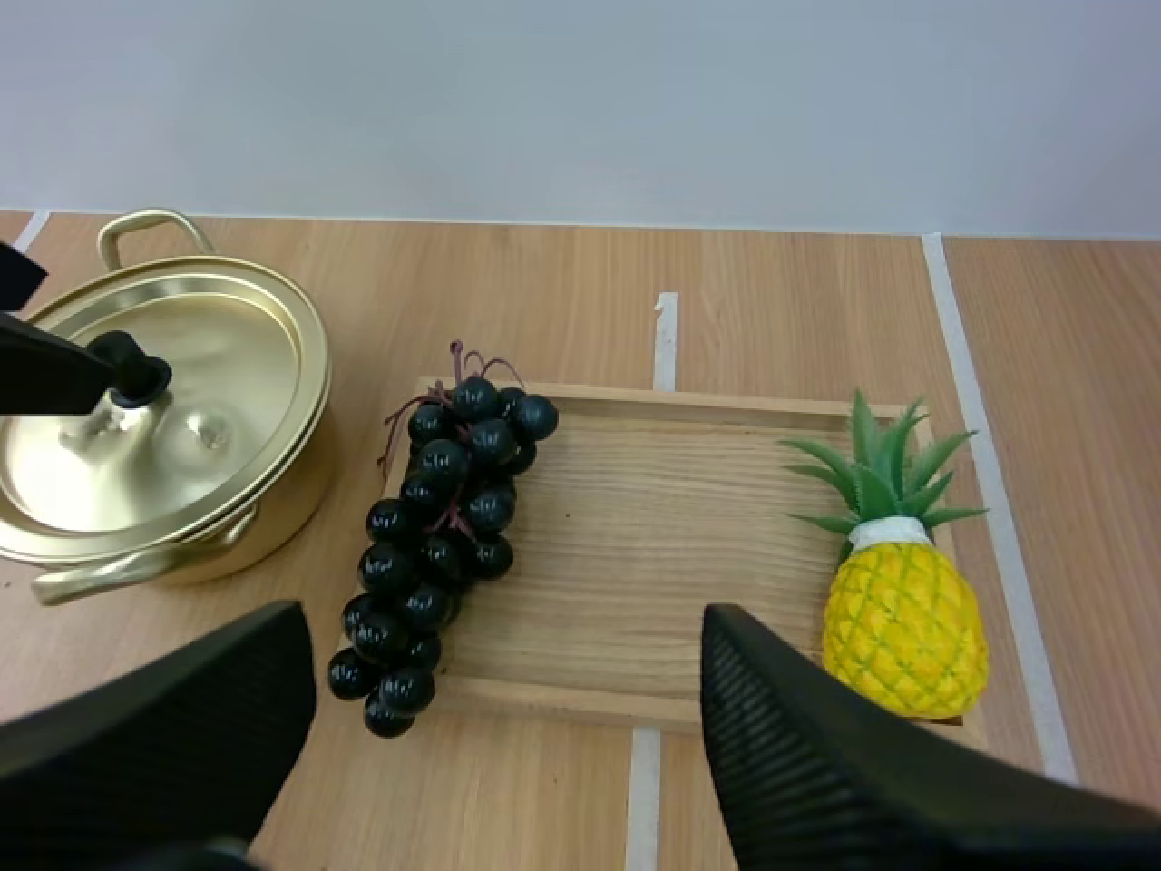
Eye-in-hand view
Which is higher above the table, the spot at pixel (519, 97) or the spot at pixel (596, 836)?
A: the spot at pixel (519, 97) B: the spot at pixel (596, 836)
A

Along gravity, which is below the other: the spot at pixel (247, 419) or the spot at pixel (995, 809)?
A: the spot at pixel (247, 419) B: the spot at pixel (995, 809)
A

